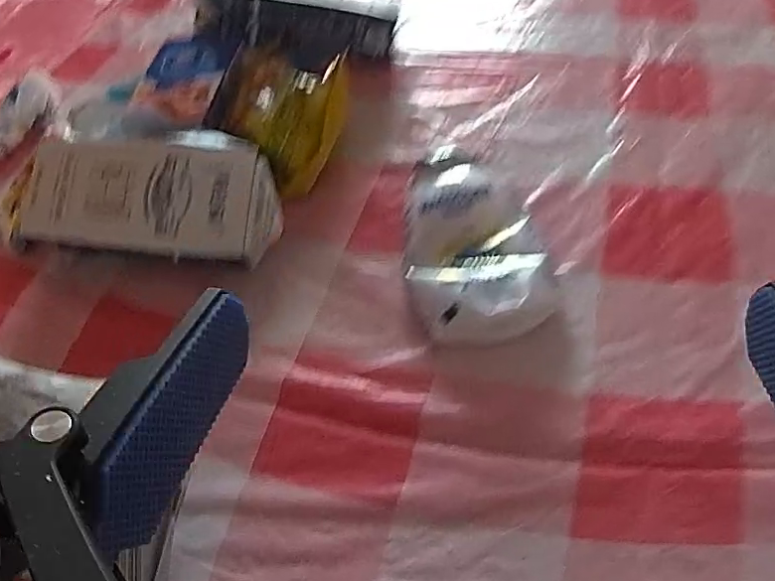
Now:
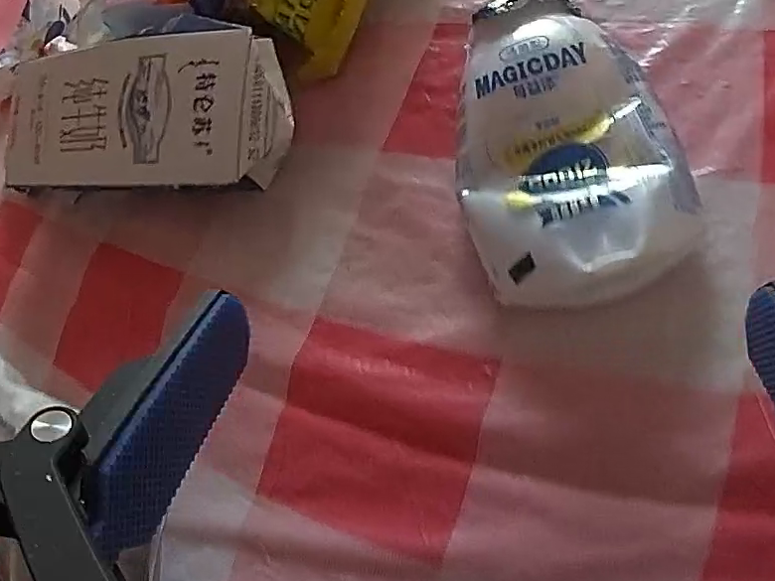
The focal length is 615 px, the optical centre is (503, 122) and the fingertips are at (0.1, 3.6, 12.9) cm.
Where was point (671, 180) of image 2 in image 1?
[543, 269]
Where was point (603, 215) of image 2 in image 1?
[501, 284]
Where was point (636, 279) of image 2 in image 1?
[521, 326]
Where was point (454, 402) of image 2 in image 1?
[402, 402]
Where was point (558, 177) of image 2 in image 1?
[474, 260]
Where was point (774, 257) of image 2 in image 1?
[608, 318]
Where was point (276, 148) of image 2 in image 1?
[269, 237]
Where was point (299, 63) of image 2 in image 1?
[283, 181]
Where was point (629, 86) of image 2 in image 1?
[519, 214]
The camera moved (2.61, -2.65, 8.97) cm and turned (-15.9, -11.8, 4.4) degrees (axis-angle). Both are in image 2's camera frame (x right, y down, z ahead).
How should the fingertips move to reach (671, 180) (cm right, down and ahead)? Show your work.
In image 1: (543, 269)
Lens distortion: small
Corrected for the turn = (543, 269) rotated by (15.9, 11.8, -4.4) degrees = (677, 89)
Disparity in y = 89 − 180 = -91 px
Pixels from centre = 89 − 122 = -33 px
Depth = (focal length × move down − pixels from centre × move ahead) ÷ disparity = (615 × (-2.65) − (-33) × 8.97) ÷ (-91) = (-1629.75 − (-296.01)) ÷ (-91) = -1333.74 ÷ (-91) = 14.7 cm
Right of the camera = (x − centre x) × depth ÷ focal length = (671 − 503) × 14.7 ÷ 615 = 4.0 cm
Down from the camera = (y − centre y) × depth ÷ focal length = (180 − 122) × 14.7 ÷ 615 = 1.4 cm
From the fingertips = (right, down, depth) − fingertips = (4.0, 1.4, 14.7) − (0.1, 3.6, 12.9) = (3.9, -2.2, 1.8) cm
Is that point where the fingertips would close? no
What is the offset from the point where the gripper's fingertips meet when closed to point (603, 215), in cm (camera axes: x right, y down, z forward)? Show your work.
In image 1: (501, 284)
Lens distortion: small
Corrected for the turn = (501, 284) rotated by (15.9, 11.8, -4.4) degrees = (634, 106)
Disparity in y = 106 − 215 = -109 px
Pixels from centre = 106 − 122 = -16 px
Depth = (focal length × move down − pixels from centre × move ahead) ÷ disparity = (615 × (-2.65) − (-16) × 8.97) ÷ (-109) = (-1629.75 − (-143.52)) ÷ (-109) = -1486.23 ÷ (-109) = 13.6 cm
Right of the camera = (x − centre x) × depth ÷ focal length = (603 − 503) × 13.6 ÷ 615 = 2.2 cm
Down from the camera = (y − centre y) × depth ÷ focal length = (215 − 122) × 13.6 ÷ 615 = 2.1 cm
From the fingertips = (right, down, depth) − fingertips = (2.2, 2.1, 13.6) − (0.1, 3.6, 12.9) = (2.1, -1.5, 0.7) cm
Is that point where the fingertips would close? maybe
